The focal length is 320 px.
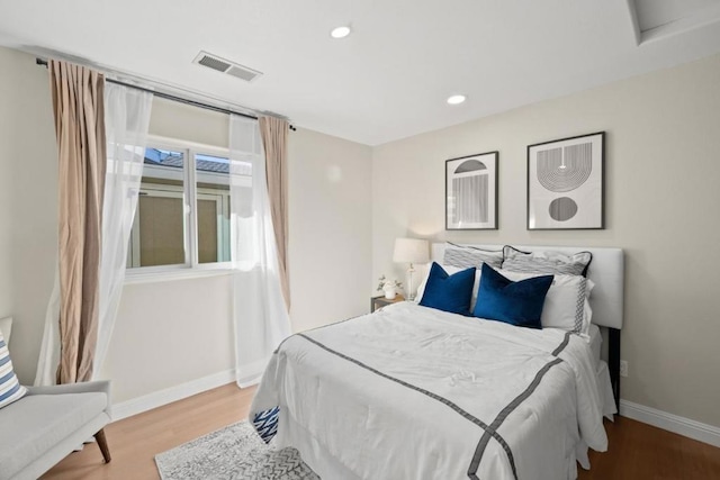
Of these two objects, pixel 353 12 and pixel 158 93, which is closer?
pixel 353 12

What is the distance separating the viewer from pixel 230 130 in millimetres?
2902

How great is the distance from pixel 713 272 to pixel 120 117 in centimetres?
411

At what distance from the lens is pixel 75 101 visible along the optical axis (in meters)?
2.11

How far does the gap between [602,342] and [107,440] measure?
3634 millimetres

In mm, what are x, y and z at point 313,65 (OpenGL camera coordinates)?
(-316, 1182, -2189)

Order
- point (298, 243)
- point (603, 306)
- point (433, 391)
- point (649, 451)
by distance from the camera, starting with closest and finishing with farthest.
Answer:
point (433, 391), point (649, 451), point (603, 306), point (298, 243)

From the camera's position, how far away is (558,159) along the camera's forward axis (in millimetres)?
2664

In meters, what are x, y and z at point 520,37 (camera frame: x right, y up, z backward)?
(0.93, 1.17, -1.87)

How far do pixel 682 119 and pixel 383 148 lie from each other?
8.88ft

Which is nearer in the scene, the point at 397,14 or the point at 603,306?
the point at 397,14

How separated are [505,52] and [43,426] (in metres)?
3.23

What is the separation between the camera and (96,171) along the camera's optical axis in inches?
85.0

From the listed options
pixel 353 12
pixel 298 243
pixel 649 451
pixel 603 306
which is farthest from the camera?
pixel 298 243

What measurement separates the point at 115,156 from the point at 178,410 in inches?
77.4

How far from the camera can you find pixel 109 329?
2.25 metres

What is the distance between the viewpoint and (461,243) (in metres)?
3.33

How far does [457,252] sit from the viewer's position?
3.12m

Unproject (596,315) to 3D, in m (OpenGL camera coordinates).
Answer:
(1.79, -0.57, -2.45)

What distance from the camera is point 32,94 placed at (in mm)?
2049

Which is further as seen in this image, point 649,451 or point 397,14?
point 649,451

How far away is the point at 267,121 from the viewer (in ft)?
10.0

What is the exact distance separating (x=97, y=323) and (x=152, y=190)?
1102 millimetres
